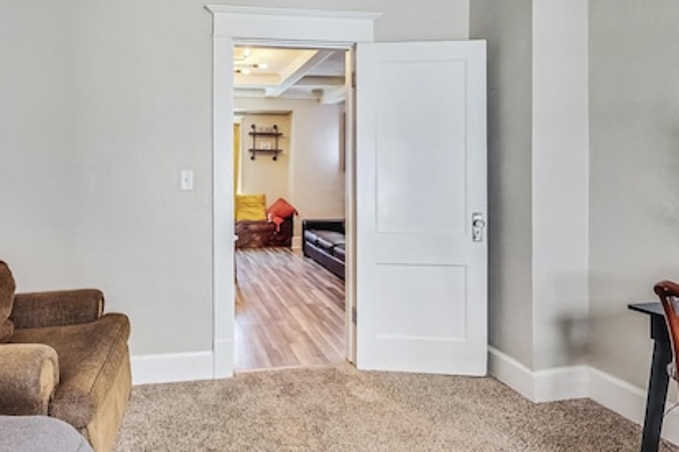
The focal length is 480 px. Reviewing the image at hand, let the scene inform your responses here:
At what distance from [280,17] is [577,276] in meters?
2.22

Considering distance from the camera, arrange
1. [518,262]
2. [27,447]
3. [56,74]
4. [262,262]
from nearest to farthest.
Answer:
1. [27,447]
2. [56,74]
3. [518,262]
4. [262,262]

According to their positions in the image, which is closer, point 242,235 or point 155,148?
point 155,148

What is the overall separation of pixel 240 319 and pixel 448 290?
6.15ft

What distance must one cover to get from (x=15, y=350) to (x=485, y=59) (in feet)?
9.32

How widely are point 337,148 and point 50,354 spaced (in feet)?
24.0

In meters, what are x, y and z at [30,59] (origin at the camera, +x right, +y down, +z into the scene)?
(-1.69, -0.91, 2.38)

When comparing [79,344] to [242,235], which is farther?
[242,235]

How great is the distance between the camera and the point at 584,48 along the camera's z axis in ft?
9.13

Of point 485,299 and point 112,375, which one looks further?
point 485,299

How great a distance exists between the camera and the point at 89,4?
2468 mm

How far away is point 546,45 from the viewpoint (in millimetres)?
2733

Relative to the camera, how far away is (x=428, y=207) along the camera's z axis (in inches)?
119

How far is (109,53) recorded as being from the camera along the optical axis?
8.27 ft

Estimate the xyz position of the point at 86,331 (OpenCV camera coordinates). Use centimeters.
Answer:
(-119, 49, 212)

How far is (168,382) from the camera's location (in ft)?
8.90

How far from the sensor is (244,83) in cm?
715

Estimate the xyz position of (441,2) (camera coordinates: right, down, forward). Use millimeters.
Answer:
(627, -1430, 3169)

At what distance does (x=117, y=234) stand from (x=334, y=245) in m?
3.68

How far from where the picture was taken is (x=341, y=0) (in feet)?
9.68

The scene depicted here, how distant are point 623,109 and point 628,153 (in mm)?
224

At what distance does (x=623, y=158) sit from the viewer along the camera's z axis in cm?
262

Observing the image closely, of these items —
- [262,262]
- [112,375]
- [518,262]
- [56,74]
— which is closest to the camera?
[112,375]
